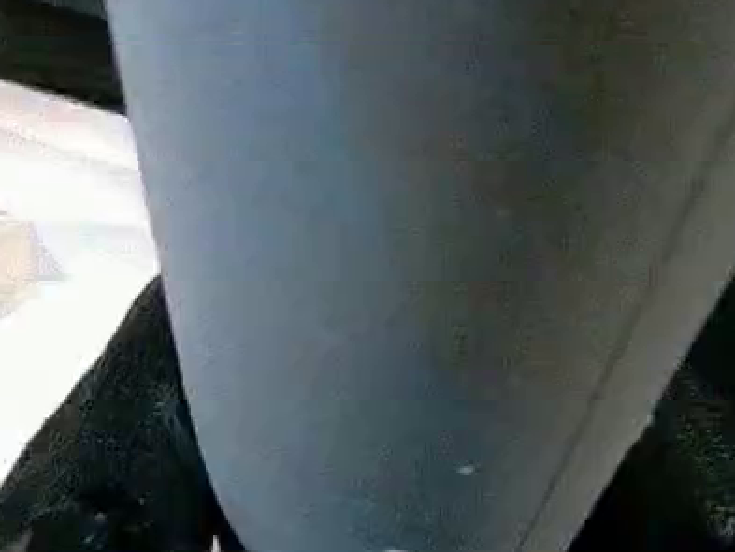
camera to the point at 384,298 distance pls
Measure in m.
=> 0.050 m.
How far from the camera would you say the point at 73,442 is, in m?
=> 0.071 m.
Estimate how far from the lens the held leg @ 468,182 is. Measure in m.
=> 0.044 m.
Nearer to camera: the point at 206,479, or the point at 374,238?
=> The point at 374,238.
